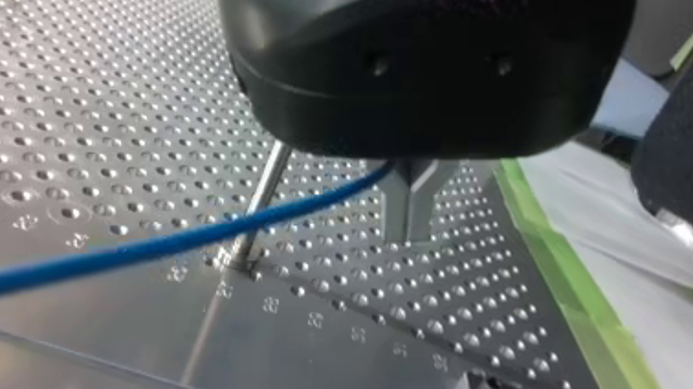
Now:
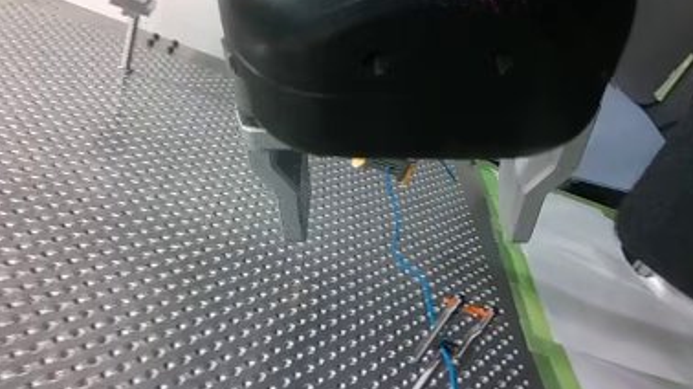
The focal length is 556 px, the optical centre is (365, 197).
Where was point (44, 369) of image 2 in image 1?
out of view
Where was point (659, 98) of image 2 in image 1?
[674, 66]
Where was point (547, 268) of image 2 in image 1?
[545, 181]
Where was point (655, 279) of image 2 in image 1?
[680, 229]
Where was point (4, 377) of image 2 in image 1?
out of view
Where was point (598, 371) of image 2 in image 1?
[617, 274]
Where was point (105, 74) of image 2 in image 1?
out of view
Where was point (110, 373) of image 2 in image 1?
out of view
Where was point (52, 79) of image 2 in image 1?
out of view
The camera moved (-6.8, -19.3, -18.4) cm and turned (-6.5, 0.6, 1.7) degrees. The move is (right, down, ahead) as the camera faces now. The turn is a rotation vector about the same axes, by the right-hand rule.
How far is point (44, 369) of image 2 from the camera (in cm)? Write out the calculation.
Match in image 1: out of view, so can't triangulate
Depth by eye: about 38.4 cm
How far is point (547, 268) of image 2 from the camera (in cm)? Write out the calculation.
Match in image 1: (545, 181)
Lens distortion: small
Corrected for the turn = (545, 181) rotated by (6.5, -0.6, -1.7) degrees = (539, 112)
Parallax in y = 112 - 268 = -156 px
Pixels from centre = 112 - 197 = -85 px
Depth = (focal length * move down - pixels from centre * move ahead) / parallax = (556 * (-19.3) - (-85) * (-18.4)) / (-156) = (-10730.8 - 1564) / (-156) = -12294.8 / (-156) = 78.8 cm
